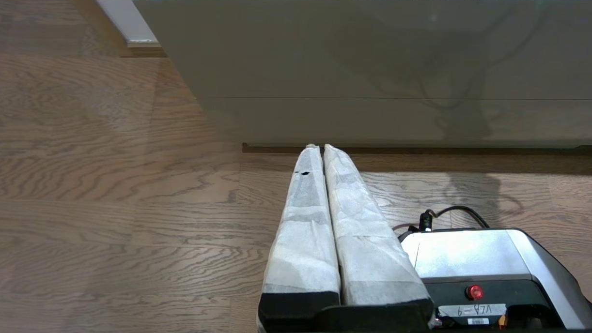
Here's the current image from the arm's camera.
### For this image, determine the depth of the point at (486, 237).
roughly 643 mm

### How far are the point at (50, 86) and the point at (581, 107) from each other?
roughly 1479 mm

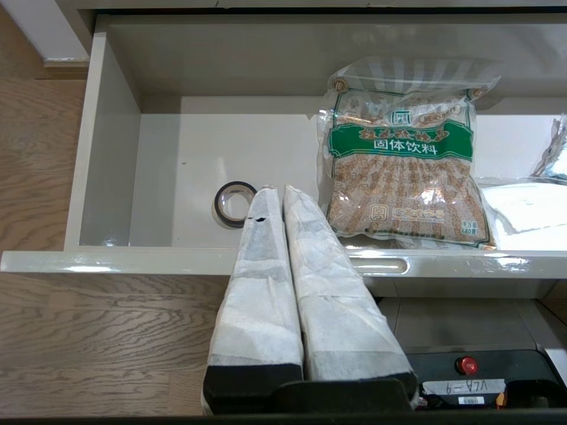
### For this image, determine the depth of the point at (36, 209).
roughly 920 mm

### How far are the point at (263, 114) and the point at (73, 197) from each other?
roughly 308 mm

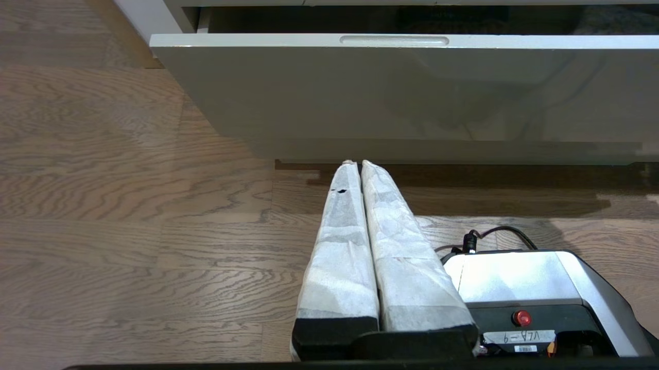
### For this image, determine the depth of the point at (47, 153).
roughly 1023 mm

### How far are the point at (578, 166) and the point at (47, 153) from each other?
roughly 1554 mm

